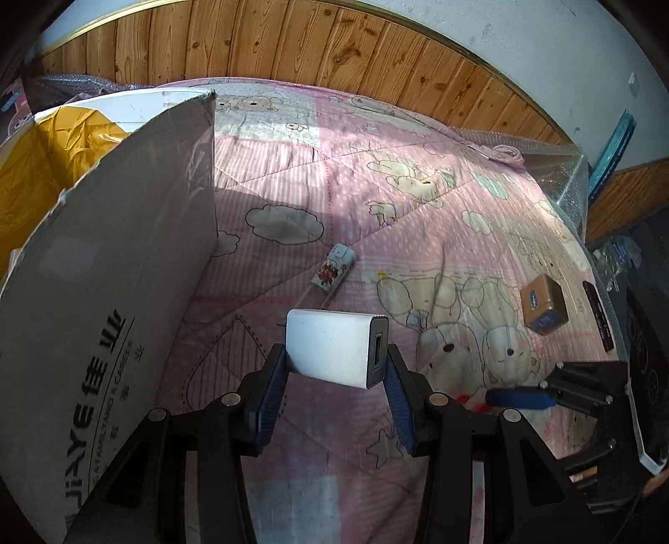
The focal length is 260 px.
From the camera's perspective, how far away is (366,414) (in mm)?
150

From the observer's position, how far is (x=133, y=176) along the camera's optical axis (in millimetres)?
63

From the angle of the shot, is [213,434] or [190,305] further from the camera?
[190,305]

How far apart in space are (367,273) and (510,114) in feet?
2.172

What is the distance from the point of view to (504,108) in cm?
43.7

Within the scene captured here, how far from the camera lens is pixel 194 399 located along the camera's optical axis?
0.127 meters

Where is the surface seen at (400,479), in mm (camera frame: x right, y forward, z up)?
(43, 128, -128)

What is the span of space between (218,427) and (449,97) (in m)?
0.674

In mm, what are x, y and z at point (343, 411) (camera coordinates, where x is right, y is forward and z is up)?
(6, 148, -80)

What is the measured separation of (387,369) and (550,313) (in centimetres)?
23.9

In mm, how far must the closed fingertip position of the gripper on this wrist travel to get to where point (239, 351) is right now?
64

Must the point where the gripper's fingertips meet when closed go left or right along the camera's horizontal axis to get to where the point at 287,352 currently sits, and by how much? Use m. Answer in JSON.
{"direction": "left", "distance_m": 0.021}

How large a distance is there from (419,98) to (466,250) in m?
0.417

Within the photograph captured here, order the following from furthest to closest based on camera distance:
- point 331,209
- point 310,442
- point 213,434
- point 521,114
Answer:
1. point 521,114
2. point 331,209
3. point 310,442
4. point 213,434

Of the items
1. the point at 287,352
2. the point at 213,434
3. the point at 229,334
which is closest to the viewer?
the point at 213,434

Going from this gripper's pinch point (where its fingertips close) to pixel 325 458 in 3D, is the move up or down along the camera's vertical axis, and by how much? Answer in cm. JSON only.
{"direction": "down", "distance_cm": 7.0}

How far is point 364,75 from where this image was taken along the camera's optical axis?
15.72 inches

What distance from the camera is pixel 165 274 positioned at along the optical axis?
0.109 m

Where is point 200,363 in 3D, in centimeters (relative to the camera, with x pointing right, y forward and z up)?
(-8.3, 13.9, -5.0)

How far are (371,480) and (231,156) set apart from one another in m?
0.326

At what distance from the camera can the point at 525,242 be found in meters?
0.346

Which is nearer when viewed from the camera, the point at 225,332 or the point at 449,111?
the point at 225,332

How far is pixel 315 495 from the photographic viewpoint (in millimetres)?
114

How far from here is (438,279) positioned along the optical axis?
22.9 cm

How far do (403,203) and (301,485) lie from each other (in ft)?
0.924

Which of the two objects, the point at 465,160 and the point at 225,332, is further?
the point at 465,160

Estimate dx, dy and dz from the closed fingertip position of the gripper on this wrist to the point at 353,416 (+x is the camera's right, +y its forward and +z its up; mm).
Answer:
(12, 17, -49)
